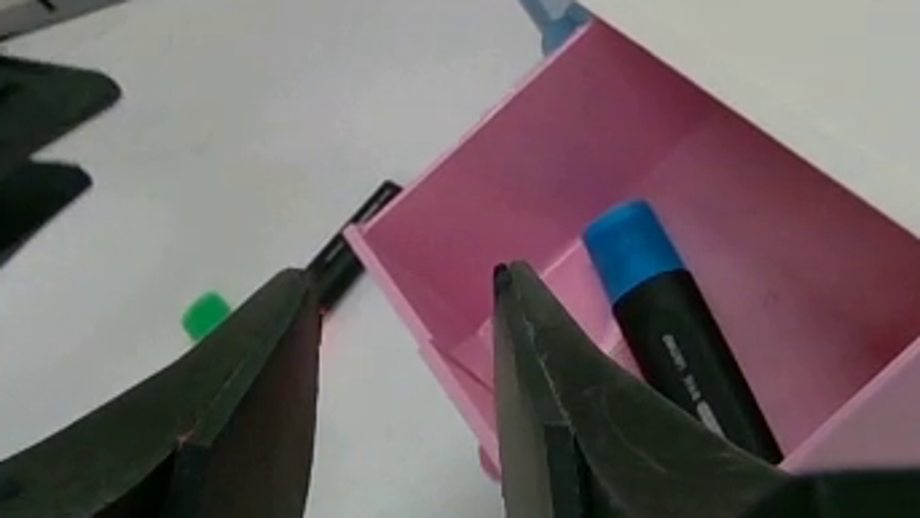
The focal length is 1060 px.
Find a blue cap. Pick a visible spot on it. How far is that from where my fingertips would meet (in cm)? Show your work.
Where the fingertips would meet: pixel (405, 287), depth: about 14.9 cm
Blue cap: pixel (631, 248), depth: about 33.5 cm
Forward = object depth - fingertip depth = 33.5 - 14.9 = 18.6 cm
Right of the fingertips: about 6.5 cm
Down from the fingertips: about 1.2 cm
Distance = sqrt(forward^2 + right^2 + down^2) = sqrt(18.6^2 + 6.5^2 + 1.2^2) = 19.7 cm
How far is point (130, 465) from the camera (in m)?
0.080
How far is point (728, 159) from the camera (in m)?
0.352
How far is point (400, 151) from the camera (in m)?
0.577
